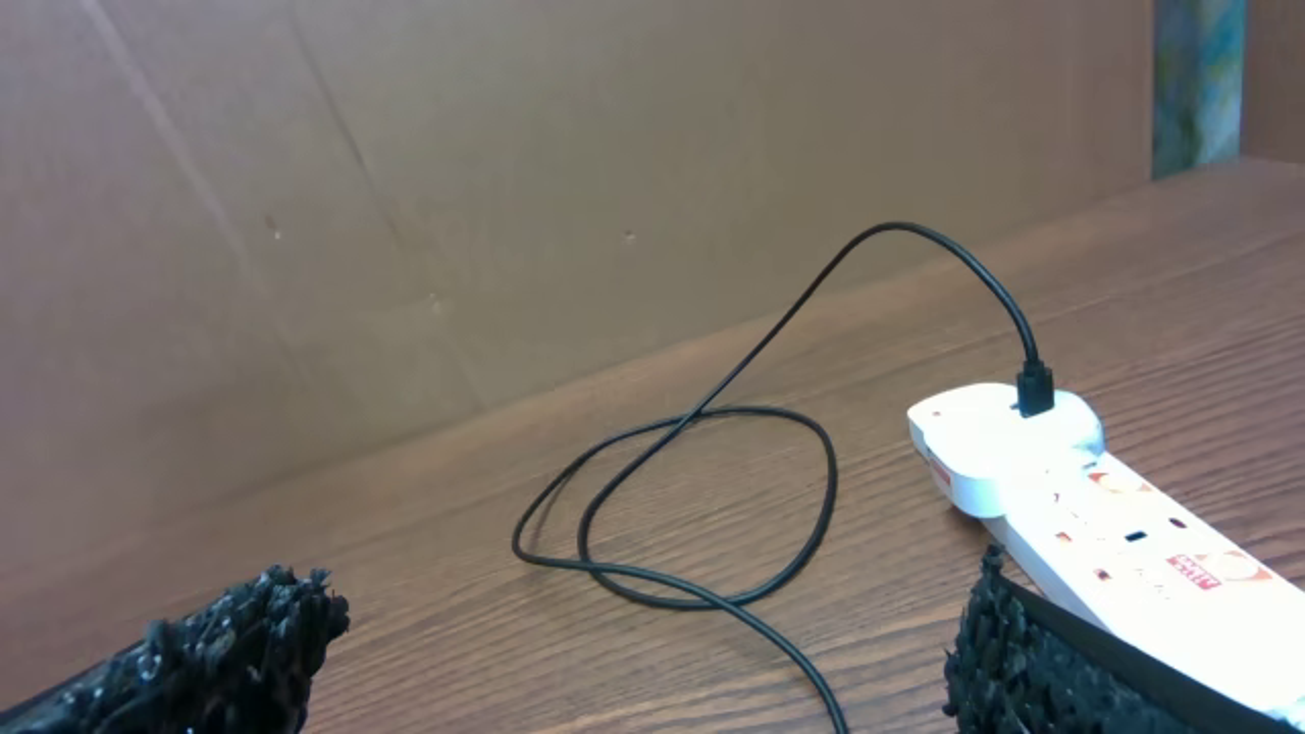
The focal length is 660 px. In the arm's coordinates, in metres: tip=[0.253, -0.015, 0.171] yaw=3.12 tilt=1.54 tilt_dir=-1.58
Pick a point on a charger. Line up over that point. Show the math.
Charger: at (987, 441)
Spot straight below the gripper: below the picture
Offset right in the picture ~ 0.115 m
Offset up in the picture ~ 0.182 m
Picture right, in the arm's axes = (cos(yaw), sin(yaw)) = (cos(3.12), sin(3.12)) = (-1.000, 0.022)
Picture up, in the arm's axes = (-sin(yaw), cos(yaw)) = (-0.022, -1.000)
Move = offset right * picture right + offset up * picture up = 0.115 * (-1.000, 0.022) + 0.182 * (-0.022, -1.000) = (-0.119, -0.179) m
Target = tip + move = (0.253, -0.015) + (-0.119, -0.179) = (0.134, -0.194) m
Length of the move = sqrt((-0.119)**2 + (-0.179)**2) = 0.215 m
Lined up before the move (within 0.02 m)? 0.215 >= 0.02, so no
